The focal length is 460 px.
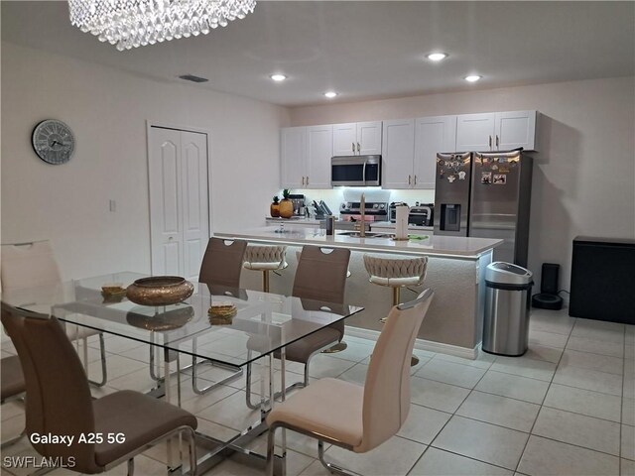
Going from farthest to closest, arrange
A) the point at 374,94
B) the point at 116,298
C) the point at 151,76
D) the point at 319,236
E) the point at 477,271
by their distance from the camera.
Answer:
the point at 374,94, the point at 151,76, the point at 319,236, the point at 477,271, the point at 116,298

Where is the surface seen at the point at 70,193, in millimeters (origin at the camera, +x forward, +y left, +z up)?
(4516, 2411, 432)

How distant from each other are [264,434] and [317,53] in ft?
10.8

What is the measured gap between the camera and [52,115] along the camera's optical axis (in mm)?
4320

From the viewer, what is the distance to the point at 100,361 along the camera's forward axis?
11.9ft

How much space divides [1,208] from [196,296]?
238 centimetres

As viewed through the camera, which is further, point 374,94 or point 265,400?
point 374,94

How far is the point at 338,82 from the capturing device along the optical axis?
5.50 meters

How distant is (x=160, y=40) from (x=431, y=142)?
400cm

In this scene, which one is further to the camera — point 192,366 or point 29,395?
point 192,366

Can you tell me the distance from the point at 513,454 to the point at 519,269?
5.82 ft

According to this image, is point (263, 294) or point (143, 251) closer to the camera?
point (263, 294)

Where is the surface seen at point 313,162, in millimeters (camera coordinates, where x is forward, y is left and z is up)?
(6930, 67, 1139)

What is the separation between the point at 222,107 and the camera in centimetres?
612

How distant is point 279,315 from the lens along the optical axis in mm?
2490

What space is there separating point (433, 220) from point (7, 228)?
4.61 m

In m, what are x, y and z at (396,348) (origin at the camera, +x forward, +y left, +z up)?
(1.74, -0.30, -0.42)

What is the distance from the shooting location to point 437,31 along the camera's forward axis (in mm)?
3674

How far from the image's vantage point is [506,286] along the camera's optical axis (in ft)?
12.2

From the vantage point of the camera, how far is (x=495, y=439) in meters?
2.55

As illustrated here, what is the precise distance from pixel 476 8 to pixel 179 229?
13.2 feet

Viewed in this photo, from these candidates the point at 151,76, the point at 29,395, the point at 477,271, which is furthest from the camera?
the point at 151,76

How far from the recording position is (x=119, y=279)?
10.9 feet
